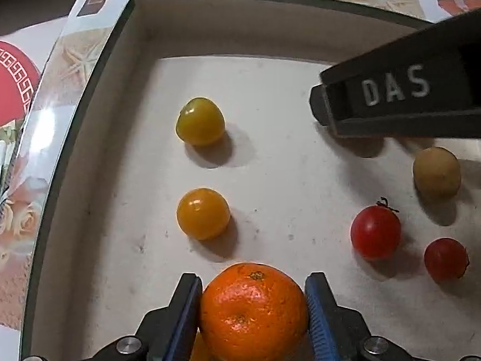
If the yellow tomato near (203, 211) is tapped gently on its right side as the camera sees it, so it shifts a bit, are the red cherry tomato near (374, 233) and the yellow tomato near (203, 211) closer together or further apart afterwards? further apart
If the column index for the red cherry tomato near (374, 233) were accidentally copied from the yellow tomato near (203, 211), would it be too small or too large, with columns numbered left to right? too small
